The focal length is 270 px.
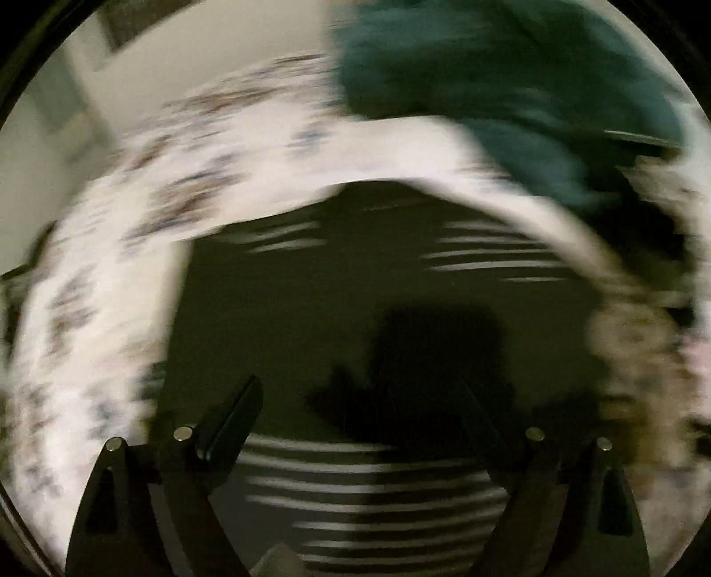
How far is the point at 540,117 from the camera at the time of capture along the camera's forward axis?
27.4 centimetres

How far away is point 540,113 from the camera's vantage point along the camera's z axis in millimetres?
271

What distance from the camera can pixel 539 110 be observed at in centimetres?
27.1

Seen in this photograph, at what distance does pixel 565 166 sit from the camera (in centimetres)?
28.3
